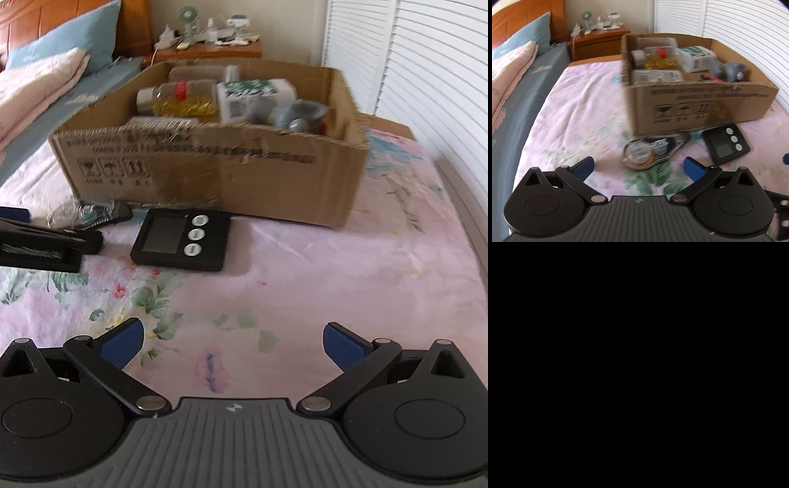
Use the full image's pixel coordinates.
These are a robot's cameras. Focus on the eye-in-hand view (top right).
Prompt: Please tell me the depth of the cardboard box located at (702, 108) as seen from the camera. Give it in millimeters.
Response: Its depth is about 145 mm.

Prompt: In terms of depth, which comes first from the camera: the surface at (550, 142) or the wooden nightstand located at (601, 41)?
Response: The surface at (550, 142), by the look of it.

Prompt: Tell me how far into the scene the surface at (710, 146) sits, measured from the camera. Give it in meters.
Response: 0.154 m.

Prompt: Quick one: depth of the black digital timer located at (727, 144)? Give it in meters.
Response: The black digital timer located at (727, 144) sits about 0.154 m away.

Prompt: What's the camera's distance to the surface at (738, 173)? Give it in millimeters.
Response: 75 mm from the camera.

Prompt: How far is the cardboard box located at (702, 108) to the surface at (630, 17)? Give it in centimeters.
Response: Roughly 136.4 cm.

